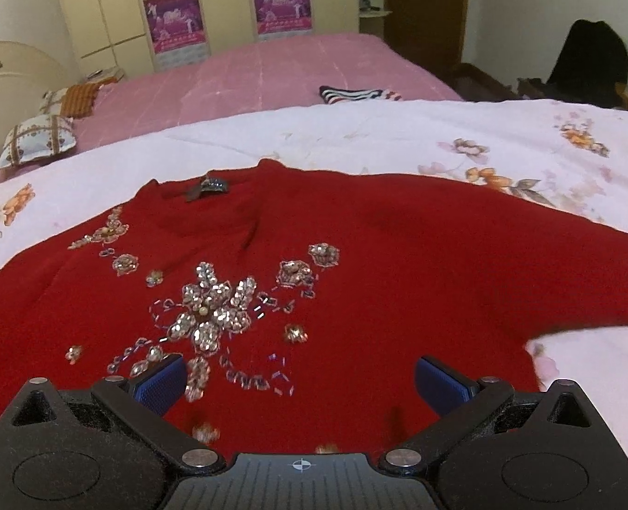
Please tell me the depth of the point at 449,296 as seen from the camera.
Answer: I'd say 8.5 inches.
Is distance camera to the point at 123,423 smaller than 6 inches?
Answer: Yep.
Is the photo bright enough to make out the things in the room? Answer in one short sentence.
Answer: Yes, the room is lit well enough to see most things, though the dark areas at the back show little detail.
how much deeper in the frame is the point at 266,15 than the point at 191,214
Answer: The point at 266,15 sits 67.0 inches further back.
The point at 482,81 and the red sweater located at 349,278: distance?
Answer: 131.6 inches
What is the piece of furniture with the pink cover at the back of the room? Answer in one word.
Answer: Bed
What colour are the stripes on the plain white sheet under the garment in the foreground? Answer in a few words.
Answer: No stripes; it has a floral print.
